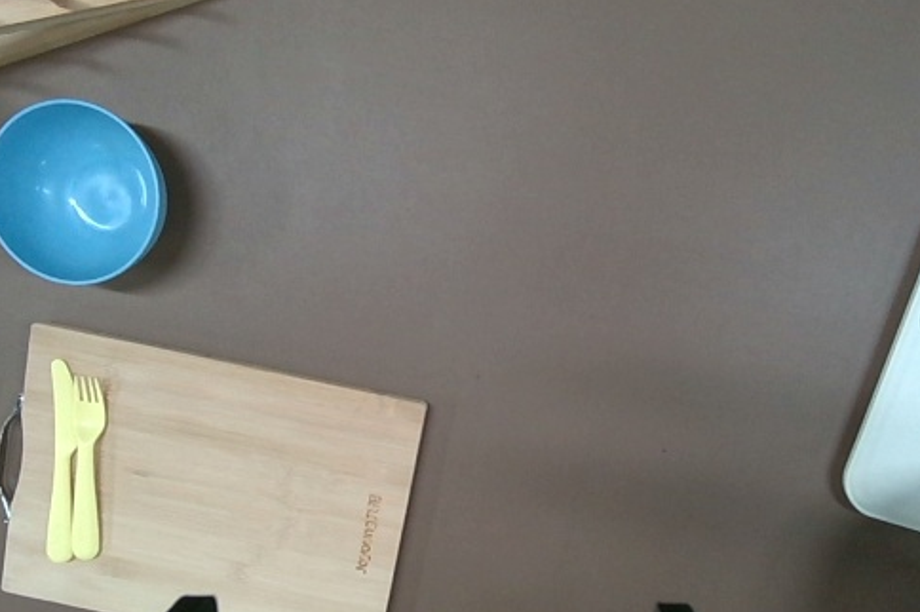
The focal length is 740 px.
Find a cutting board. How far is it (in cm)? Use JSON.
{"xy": [255, 485], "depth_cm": 61.3}
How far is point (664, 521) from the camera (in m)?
0.627
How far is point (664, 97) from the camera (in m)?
0.581
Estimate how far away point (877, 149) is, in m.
0.585
